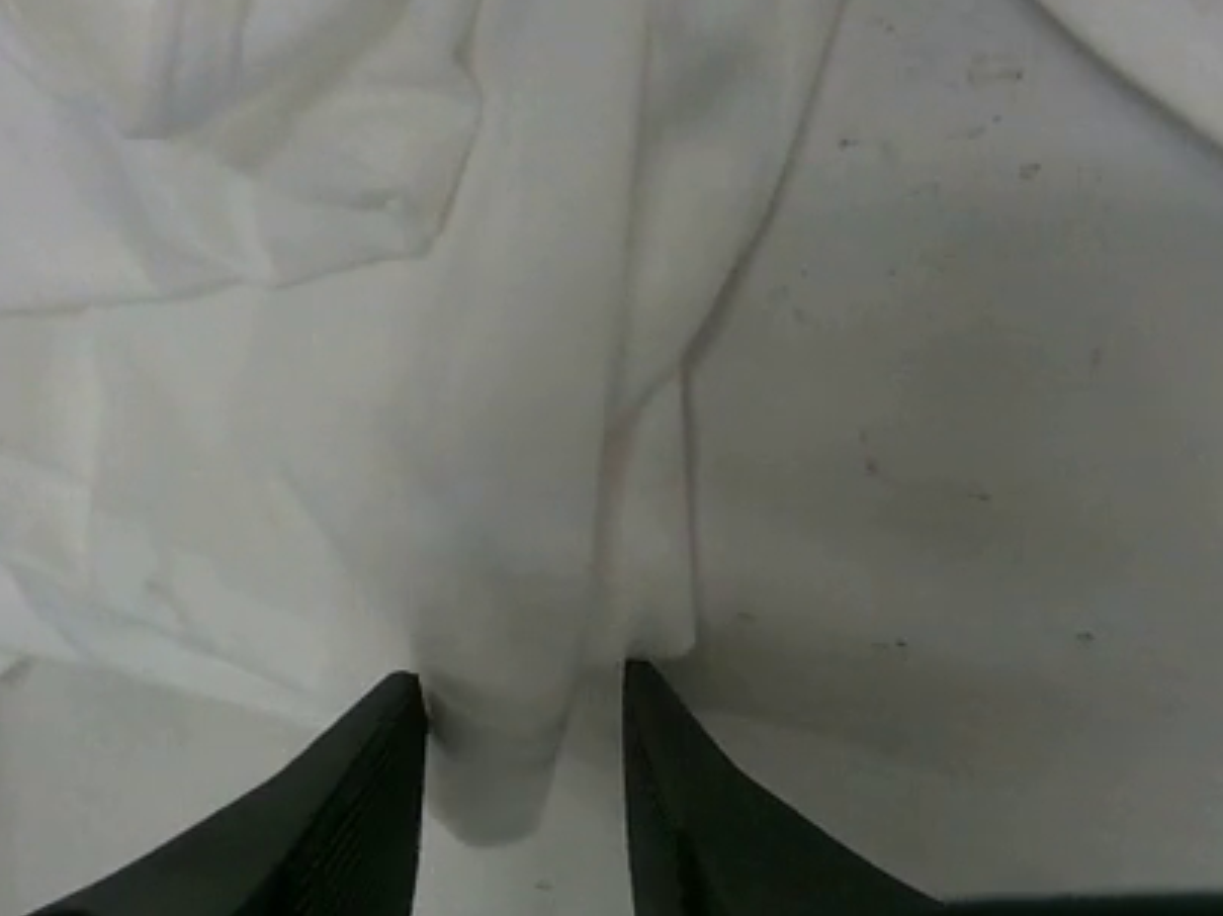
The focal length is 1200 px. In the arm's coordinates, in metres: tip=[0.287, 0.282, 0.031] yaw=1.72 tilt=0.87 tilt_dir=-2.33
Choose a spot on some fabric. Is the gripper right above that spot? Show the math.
Fabric: pixel (301, 180)
Where the gripper would land: (531, 688)
Error right in the image ≈ -0.027 m
Error up in the image ≈ 0.063 m
Image right, in the arm's axes = (cos(yaw), sin(yaw)) = (cos(1.72), sin(1.72)) = (-0.149, 0.989)
Image up, in the arm's axes = (-sin(yaw), cos(yaw)) = (-0.989, -0.149)
Move = error right * image right + error up * image up = -0.027 * (-0.149, 0.989) + 0.063 * (-0.989, -0.149) = (-0.058, -0.036) m
Goal = tip + move = (0.287, 0.282) + (-0.058, -0.036) = (0.229, 0.246) m
Length of the move = sqrt((-0.058)^2 + (-0.036)^2) = 0.068 m
Lined up (within 0.02 m)? 0.068 >= 0.02, so no
